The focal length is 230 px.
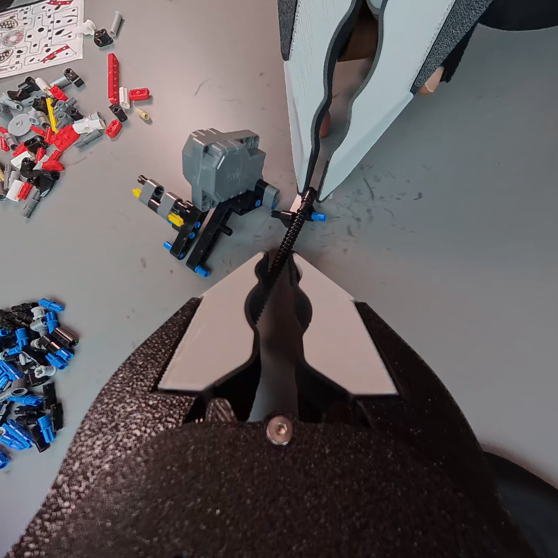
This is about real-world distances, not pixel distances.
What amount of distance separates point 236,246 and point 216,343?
96 millimetres

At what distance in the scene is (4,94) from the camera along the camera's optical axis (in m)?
0.216

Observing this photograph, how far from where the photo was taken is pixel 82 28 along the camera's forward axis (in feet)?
0.749

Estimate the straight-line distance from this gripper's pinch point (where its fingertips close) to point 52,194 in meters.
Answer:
0.197

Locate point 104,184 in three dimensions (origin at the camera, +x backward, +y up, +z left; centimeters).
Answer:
(-18.8, 7.6, 14.0)

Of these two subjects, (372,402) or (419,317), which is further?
(419,317)

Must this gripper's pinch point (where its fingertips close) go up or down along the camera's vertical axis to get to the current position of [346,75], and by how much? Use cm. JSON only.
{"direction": "up", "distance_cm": 14.5}

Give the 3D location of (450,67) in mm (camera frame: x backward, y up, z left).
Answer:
(-125, 112, -91)

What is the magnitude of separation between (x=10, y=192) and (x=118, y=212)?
94 mm

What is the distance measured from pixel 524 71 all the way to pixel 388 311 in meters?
0.199

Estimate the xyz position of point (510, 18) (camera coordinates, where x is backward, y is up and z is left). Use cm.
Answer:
(-16.9, 18.8, -16.7)

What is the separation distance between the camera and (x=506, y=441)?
0.391ft

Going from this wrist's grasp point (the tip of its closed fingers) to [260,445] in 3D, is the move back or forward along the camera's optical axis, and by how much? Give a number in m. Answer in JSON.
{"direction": "back", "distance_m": 0.104}

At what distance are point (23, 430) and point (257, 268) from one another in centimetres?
18.2

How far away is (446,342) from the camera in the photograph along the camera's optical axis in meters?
0.133

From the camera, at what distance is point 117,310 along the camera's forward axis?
0.531ft

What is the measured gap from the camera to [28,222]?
0.617 feet

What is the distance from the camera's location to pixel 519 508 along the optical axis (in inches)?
3.90

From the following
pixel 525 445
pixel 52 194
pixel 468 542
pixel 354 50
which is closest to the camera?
pixel 468 542

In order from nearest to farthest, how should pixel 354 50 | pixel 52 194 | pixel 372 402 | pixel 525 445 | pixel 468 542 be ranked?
pixel 468 542 < pixel 372 402 < pixel 525 445 < pixel 354 50 < pixel 52 194

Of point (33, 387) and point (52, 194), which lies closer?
point (33, 387)

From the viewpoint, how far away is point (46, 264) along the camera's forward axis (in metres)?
0.177

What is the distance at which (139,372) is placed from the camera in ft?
0.221

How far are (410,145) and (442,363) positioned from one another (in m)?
0.144

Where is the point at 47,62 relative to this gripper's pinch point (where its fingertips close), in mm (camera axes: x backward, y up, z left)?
(-76, 197, 226)

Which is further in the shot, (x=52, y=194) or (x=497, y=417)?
(x=52, y=194)

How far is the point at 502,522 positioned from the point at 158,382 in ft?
0.260
